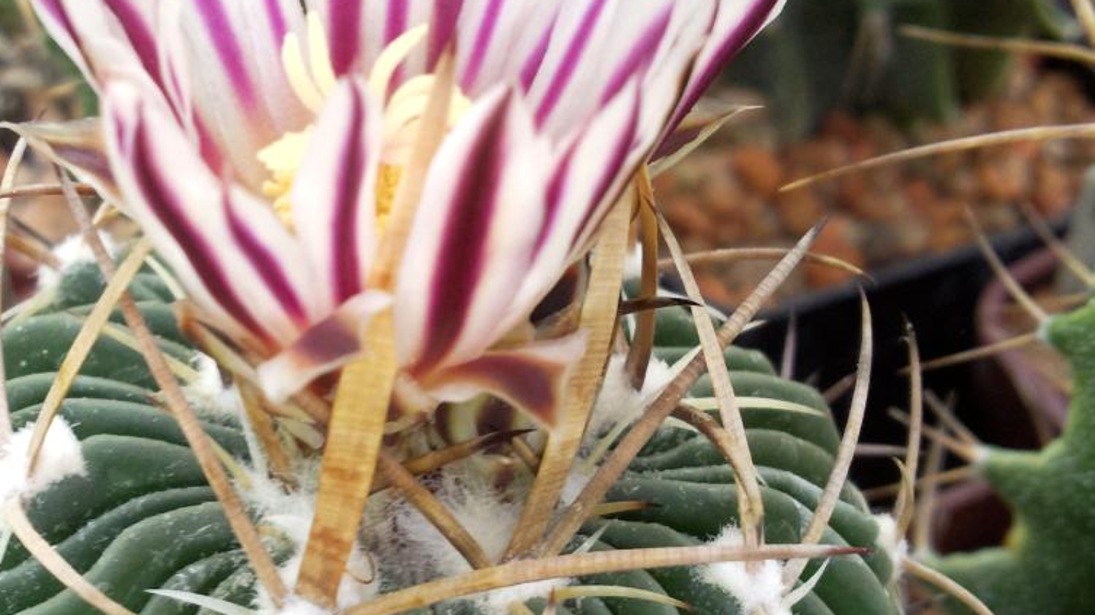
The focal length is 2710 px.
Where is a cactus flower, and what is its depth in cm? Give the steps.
Location: (361, 57)
Edges: (51, 34), (707, 82)
Size in the image = √((707 - 51)² + (82 - 34)²) = 658 px
Physical size ≈ 3.8 cm
Depth = focal length × physical size / size in the image = 2710 × 3.8 / 658 = 15.7 cm
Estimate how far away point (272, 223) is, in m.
0.143
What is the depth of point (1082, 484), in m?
0.231
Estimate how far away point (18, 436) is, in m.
0.177
